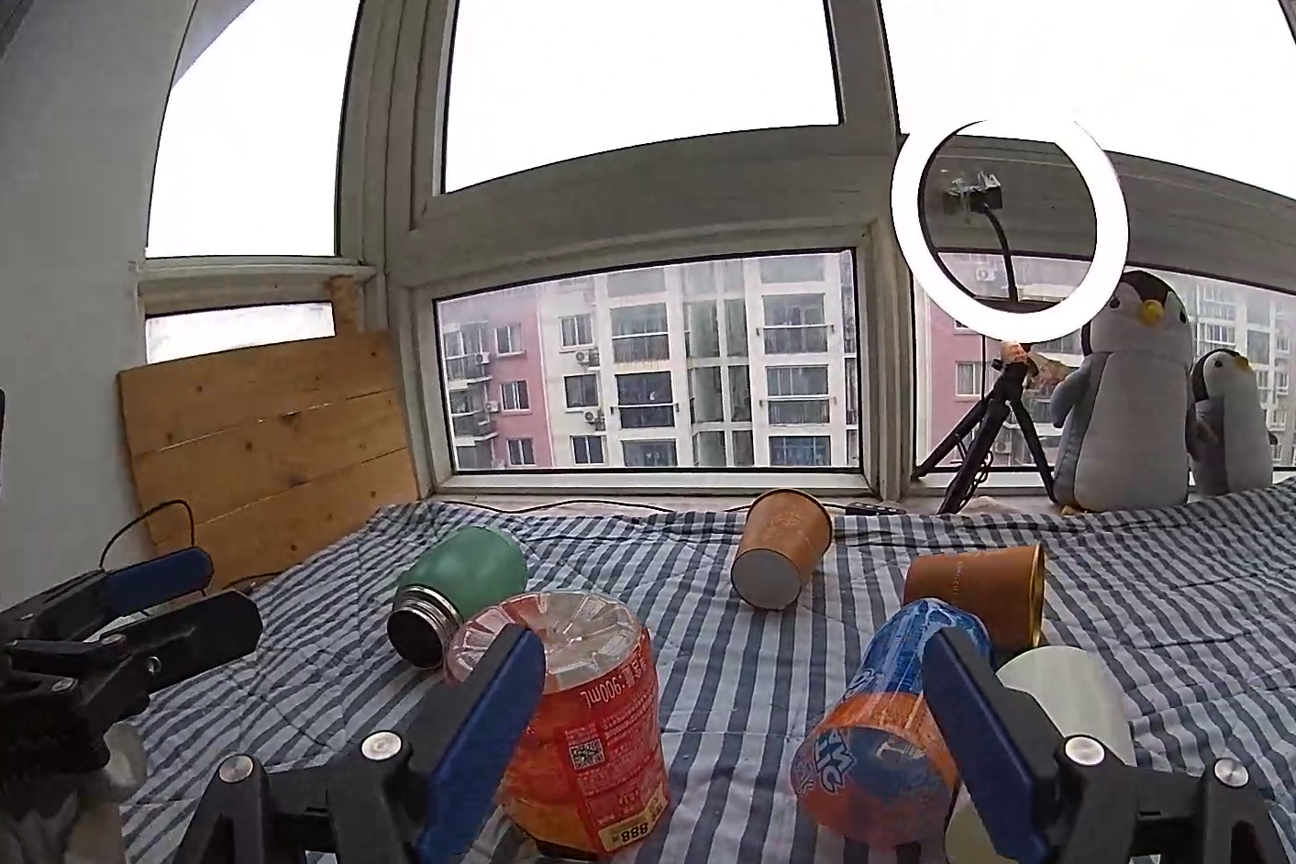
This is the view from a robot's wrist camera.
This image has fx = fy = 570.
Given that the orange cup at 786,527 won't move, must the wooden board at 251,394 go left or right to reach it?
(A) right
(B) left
A

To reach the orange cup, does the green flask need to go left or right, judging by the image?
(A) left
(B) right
B

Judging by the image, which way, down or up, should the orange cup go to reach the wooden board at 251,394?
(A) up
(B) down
A

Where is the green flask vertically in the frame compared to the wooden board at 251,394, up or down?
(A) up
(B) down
B

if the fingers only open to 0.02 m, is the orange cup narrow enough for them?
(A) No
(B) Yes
A

